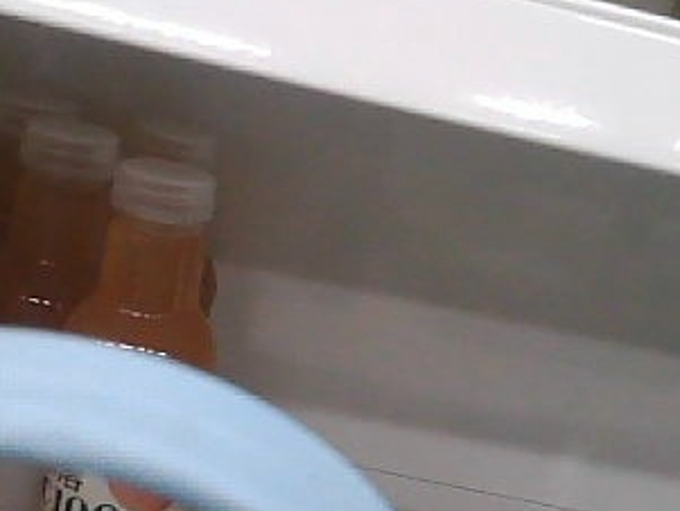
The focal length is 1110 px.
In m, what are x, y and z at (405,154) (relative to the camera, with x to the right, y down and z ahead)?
(0.034, -0.053, 0.590)

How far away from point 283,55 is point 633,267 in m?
0.41

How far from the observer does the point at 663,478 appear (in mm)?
631

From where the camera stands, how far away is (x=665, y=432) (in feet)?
2.04

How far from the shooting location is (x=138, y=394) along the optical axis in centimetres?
9.5

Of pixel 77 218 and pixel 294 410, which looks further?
pixel 294 410

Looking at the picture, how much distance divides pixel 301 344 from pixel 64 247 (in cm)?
17.9

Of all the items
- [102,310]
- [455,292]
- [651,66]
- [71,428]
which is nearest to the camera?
[71,428]

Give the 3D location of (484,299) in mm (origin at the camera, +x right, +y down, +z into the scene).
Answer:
(79, 24, 610)

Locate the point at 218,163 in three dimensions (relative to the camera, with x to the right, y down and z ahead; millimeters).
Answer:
(-63, -47, 596)

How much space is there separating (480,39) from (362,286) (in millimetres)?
389

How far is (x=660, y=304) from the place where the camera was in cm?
60.3

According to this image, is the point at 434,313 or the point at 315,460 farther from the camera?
the point at 434,313

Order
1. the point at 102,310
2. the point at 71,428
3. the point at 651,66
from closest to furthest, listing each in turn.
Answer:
the point at 71,428, the point at 651,66, the point at 102,310

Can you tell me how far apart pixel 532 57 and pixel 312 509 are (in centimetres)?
15.6

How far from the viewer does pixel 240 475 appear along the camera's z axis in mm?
90

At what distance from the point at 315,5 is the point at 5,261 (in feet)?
0.94

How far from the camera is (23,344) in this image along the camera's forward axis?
97 millimetres

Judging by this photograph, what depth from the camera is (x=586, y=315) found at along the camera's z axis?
1.995ft

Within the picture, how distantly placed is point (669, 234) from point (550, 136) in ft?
1.27

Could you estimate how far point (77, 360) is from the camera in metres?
0.10

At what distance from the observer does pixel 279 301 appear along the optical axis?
0.62 metres
